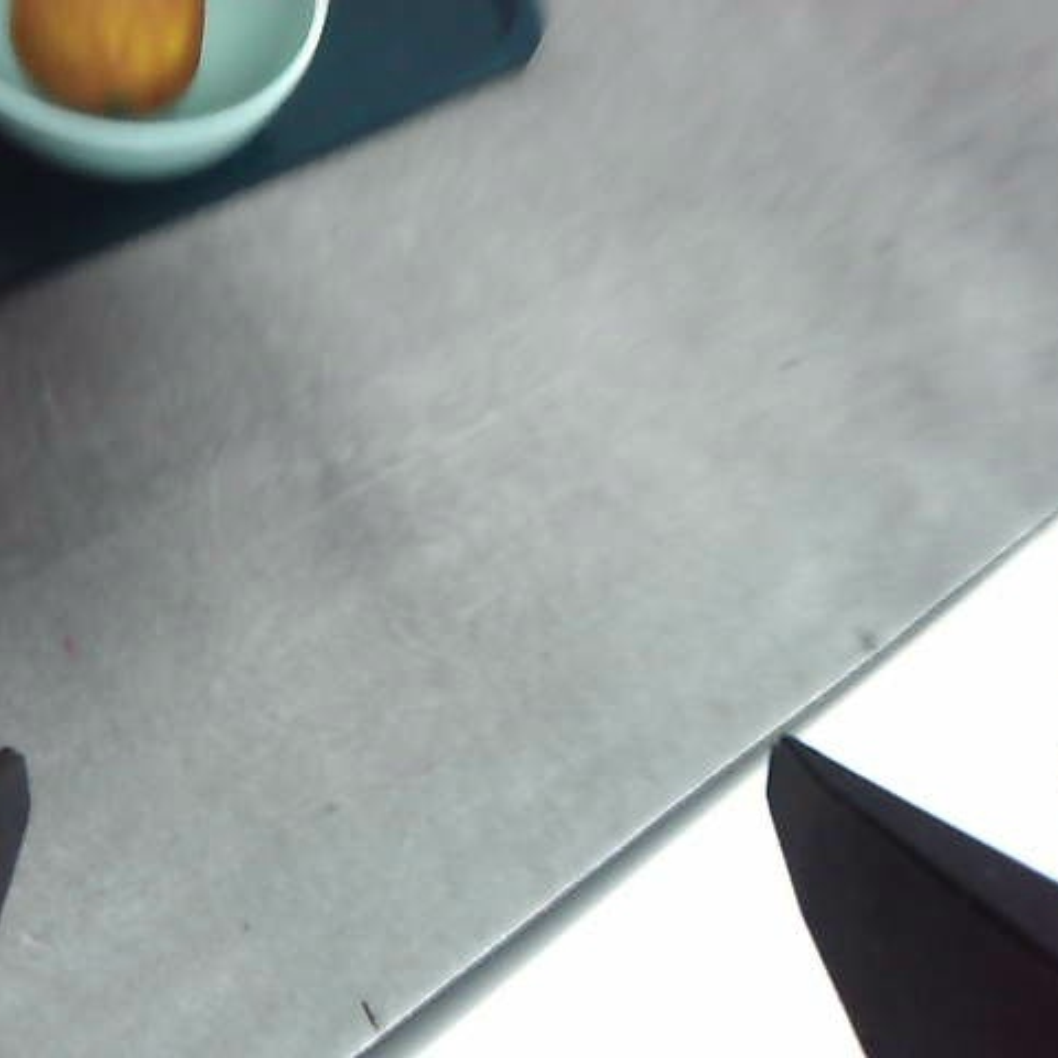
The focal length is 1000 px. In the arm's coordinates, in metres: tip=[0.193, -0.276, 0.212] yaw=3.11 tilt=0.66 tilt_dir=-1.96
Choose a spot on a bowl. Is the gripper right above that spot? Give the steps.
Bowl: pixel (261, 42)
Going straight down, the gripper lands at: (238, 784)
Gap right in the image ~ -0.005 m, ignoring height (the point only appears right of the landing spot because of the viewpoint)
Gap up in the image ~ 0.225 m
Image right, in the arm's axes = (cos(yaw), sin(yaw)) = (cos(3.11), sin(3.11)) = (-1.000, 0.032)
Image up, in the arm's axes = (-sin(yaw), cos(yaw)) = (-0.032, -1.000)
Move = gap right * image right + gap up * image up = -0.005 * (-1.000, 0.032) + 0.225 * (-0.032, -1.000) = (-0.002, -0.225) m
Goal = tip + move = (0.193, -0.276) + (-0.002, -0.225) = (0.191, -0.501) m
Distance to move = sqrt((-0.002)**2 + (-0.225)**2) = 0.225 m
Lined up (within 0.02 m)? 0.225 >= 0.02, so no
